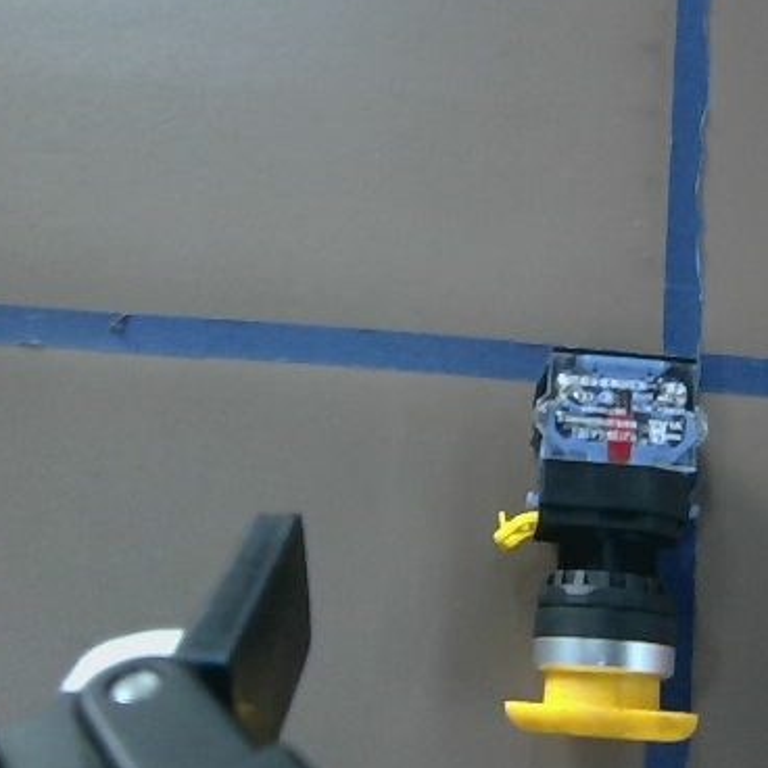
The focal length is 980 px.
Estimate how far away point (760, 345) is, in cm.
24.1
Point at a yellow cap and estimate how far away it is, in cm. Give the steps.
Location: (585, 702)
Edge pixels: (599, 735), (605, 669)
Span in pixels = √((605 − 599)² + (735 − 669)²) = 66 px
Physical span ≈ 1.2 cm
Depth = focal length × physical span / span in pixels = 980 × 1.2 / 66 = 17.8 cm
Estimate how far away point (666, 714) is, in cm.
18.8
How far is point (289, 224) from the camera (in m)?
0.248
